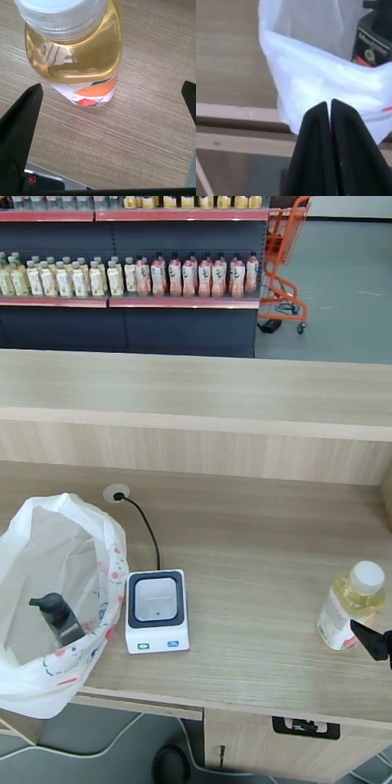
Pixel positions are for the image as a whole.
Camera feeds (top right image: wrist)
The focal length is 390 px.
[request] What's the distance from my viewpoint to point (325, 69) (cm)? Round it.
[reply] 43 centimetres or so.
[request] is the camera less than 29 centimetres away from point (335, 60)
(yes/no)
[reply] no
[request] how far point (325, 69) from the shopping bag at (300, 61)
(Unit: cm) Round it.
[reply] 3 centimetres
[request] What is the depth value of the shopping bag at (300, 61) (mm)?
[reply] Close to 446 millimetres.
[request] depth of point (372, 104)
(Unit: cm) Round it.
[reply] Around 44 centimetres.
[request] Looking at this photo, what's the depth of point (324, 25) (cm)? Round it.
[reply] 58 centimetres or so.
